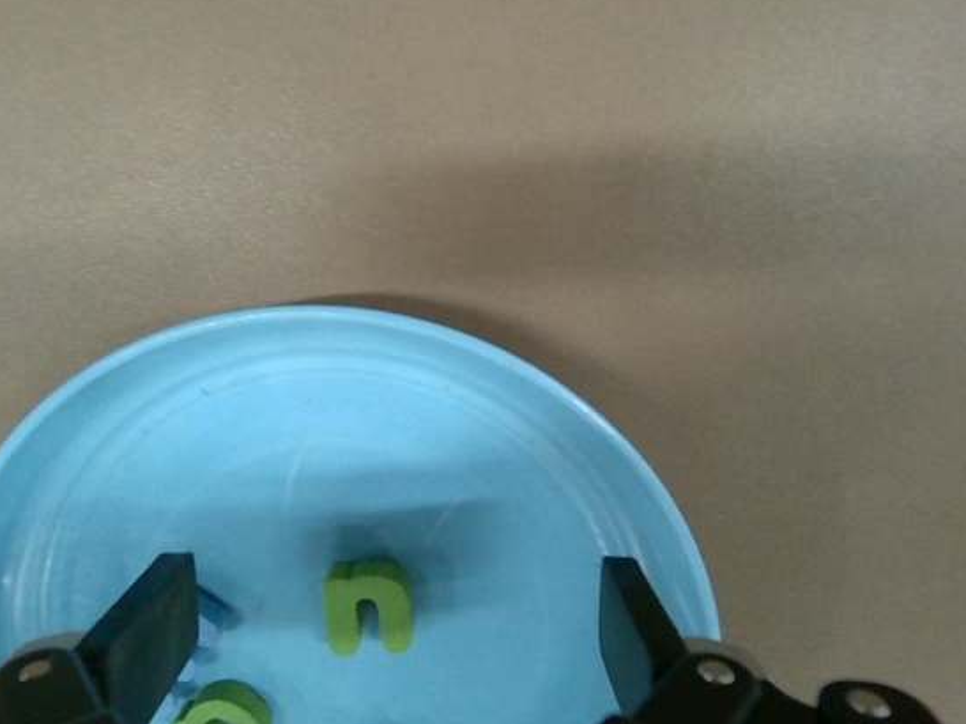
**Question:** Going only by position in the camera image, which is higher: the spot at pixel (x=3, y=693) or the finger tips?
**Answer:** The finger tips

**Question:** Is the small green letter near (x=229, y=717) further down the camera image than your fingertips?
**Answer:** Yes

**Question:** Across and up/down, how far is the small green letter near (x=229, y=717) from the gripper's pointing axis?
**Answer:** Left: 4.9 cm, down: 4.8 cm

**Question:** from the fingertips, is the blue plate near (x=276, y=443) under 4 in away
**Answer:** Yes

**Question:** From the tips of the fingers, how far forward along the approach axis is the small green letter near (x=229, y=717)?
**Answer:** Around 2.3 cm

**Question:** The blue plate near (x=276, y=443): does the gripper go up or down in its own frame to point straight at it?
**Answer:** Up

